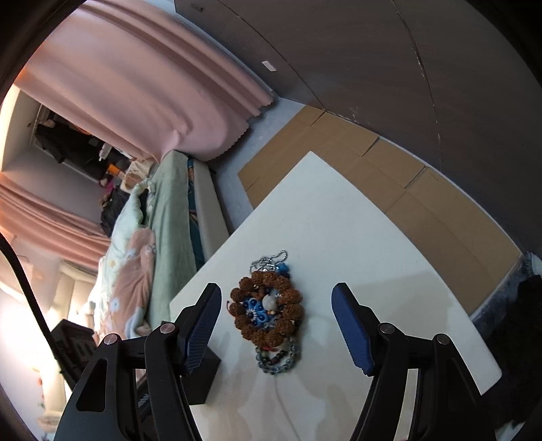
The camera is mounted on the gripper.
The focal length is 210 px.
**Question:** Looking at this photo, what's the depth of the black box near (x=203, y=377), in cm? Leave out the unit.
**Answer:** 24.7

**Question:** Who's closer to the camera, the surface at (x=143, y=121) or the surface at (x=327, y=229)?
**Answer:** surface at (x=327, y=229)

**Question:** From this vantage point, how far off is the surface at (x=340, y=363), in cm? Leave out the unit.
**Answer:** 16.6

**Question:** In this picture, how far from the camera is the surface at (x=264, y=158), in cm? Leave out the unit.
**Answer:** 123.9

